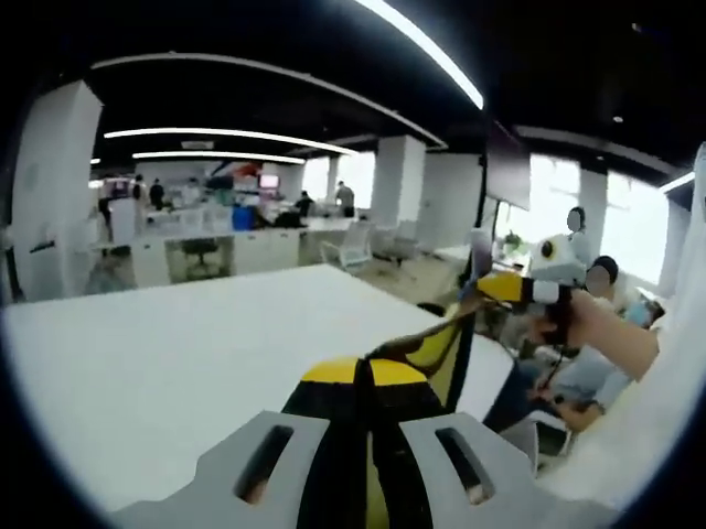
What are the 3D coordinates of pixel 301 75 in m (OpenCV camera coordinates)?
(-0.729, -2.197, 2.086)

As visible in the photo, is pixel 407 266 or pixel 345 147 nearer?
pixel 407 266

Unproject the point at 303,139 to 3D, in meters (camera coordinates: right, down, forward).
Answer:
(-1.465, -2.990, 5.168)

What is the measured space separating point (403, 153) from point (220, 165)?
5768mm

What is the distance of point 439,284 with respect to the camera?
11.834ft

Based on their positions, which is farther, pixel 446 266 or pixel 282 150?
pixel 282 150

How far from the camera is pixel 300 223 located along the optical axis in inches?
117.46

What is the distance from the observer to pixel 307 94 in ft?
9.476

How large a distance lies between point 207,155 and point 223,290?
7.510m

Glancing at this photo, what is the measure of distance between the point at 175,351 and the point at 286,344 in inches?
14.11

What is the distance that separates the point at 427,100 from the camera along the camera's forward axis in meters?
2.901

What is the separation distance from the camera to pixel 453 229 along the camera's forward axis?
4893mm

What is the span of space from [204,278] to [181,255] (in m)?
0.570

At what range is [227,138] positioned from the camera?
4986 millimetres

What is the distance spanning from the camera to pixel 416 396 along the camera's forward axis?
0.069 metres

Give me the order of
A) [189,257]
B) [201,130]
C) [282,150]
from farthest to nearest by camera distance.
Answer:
[282,150]
[201,130]
[189,257]

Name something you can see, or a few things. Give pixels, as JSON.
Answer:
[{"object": "garment", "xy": [441, 344]}]

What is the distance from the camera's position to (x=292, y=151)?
639.1 centimetres
